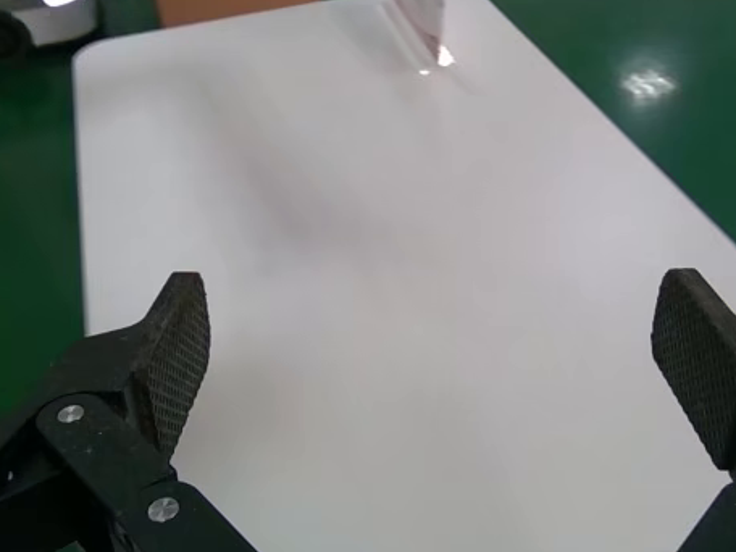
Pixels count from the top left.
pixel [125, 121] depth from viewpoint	86.8 centimeters
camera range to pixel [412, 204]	72.3 centimeters
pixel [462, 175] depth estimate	74.4 centimeters
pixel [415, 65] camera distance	88.3 centimeters
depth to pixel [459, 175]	74.5 centimeters
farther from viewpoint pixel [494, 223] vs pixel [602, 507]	pixel [494, 223]
